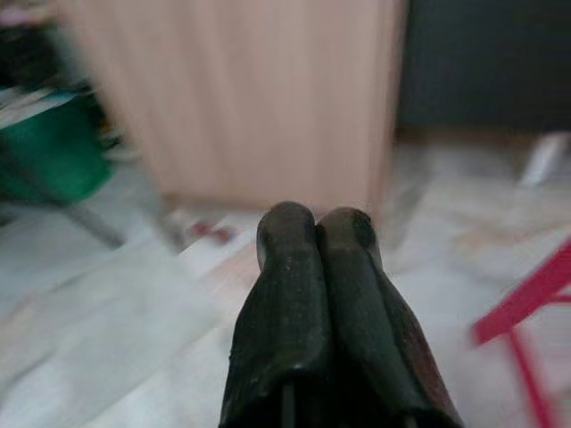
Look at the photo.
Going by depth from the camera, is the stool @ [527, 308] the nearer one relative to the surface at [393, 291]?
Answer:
No
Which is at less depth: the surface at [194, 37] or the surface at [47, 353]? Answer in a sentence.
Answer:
Looking at the surface at [194, 37] and the surface at [47, 353], the camera sits closer to the surface at [194, 37].
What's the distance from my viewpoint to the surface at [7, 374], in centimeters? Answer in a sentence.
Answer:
Measured from the camera, the surface at [7, 374] is 74.4 centimetres away.
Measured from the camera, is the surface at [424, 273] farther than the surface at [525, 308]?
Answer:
Yes
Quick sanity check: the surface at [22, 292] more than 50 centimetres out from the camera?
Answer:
Yes
